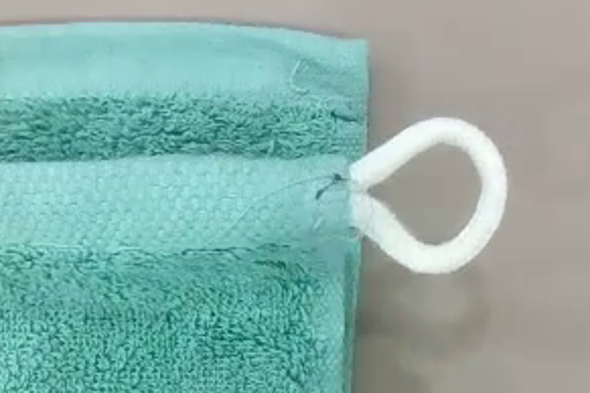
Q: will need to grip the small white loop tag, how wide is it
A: Roughly 35 mm.
